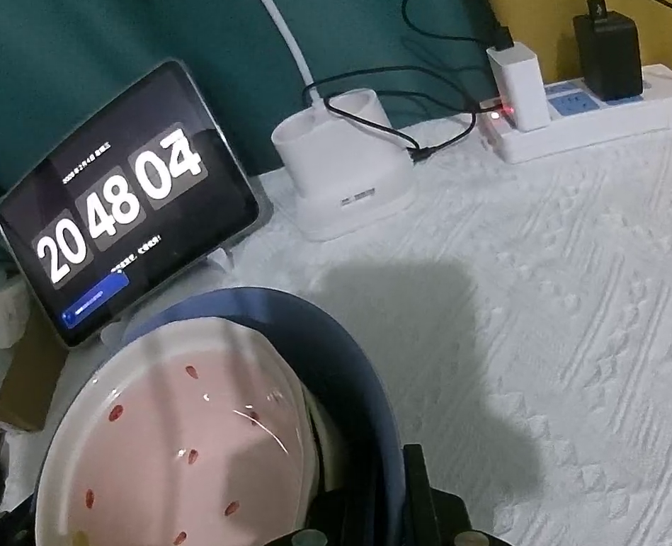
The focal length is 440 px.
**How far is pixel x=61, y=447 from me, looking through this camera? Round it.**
15cm

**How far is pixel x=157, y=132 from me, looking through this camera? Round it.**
35cm

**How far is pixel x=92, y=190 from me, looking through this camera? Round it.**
36cm

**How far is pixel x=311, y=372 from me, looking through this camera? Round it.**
14cm

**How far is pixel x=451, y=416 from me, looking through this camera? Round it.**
20cm

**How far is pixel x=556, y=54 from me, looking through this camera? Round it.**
31cm

